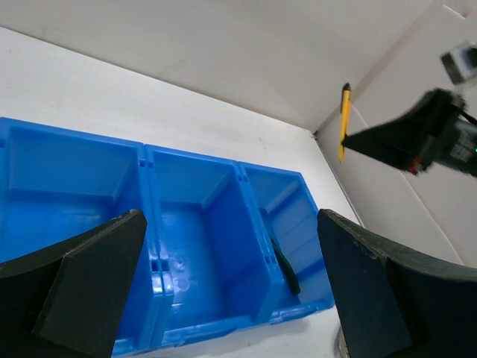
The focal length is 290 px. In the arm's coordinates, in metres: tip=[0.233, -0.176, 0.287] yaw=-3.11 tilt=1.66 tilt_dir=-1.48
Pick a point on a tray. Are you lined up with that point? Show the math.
Tray: at (194, 247)
Spot straight below the gripper: (101, 352)
Gap right in the image ≈ 0.091 m
Gap up in the image ≈ 0.164 m
Image right, in the arm's axes = (cos(yaw), sin(yaw)) = (cos(-3.11), sin(-3.11)) = (-1.000, -0.032)
Image up, in the arm's axes = (-sin(yaw), cos(yaw)) = (0.032, -1.000)
Move = gap right × image right + gap up × image up = 0.091 × (-1.000, -0.032) + 0.164 × (0.032, -1.000) = (-0.086, -0.167) m
Target = tip + move = (0.233, -0.176) + (-0.086, -0.167) = (0.147, -0.343) m
Distance to move = √((-0.086)² + (-0.167)²) = 0.188 m
Lined up (within 0.02 m)? 0.188 ≥ 0.02, so no
